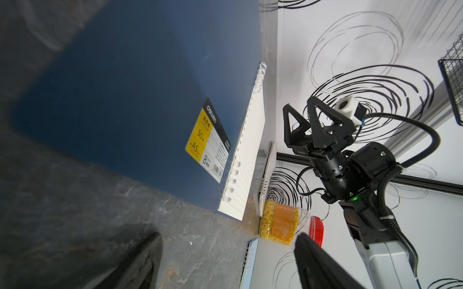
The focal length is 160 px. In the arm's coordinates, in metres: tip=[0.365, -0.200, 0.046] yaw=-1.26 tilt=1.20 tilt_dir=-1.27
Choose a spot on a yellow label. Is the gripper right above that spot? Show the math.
Yellow label: pixel (196, 142)
Going straight down, the gripper lands at: (176, 217)
Error right in the image ≈ 0.033 m
Error up in the image ≈ 0.037 m
Image right, in the arm's axes = (cos(yaw), sin(yaw)) = (cos(-1.26), sin(-1.26)) = (0.306, -0.952)
Image up, in the arm's axes = (-sin(yaw), cos(yaw)) = (0.952, 0.306)
Move = error right × image right + error up × image up = 0.033 × (0.306, -0.952) + 0.037 × (0.952, 0.306) = (0.045, -0.020) m
Target = tip + move = (0.365, -0.200) + (0.045, -0.020) = (0.410, -0.220) m
Length of the move = √(0.045² + (-0.020)²) = 0.049 m
Lined up (within 0.02 m)? 0.049 ≥ 0.02, so no
